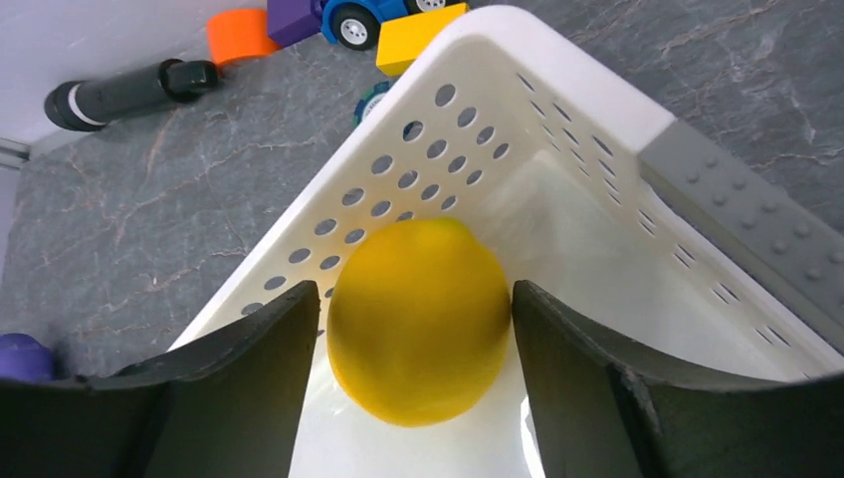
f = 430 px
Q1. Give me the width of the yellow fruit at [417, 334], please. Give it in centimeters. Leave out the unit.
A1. 6.0

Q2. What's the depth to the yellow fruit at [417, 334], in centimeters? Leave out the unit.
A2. 13.0

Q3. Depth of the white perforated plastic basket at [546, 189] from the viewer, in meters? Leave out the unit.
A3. 0.181

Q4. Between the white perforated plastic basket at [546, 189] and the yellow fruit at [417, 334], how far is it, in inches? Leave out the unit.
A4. 3.5

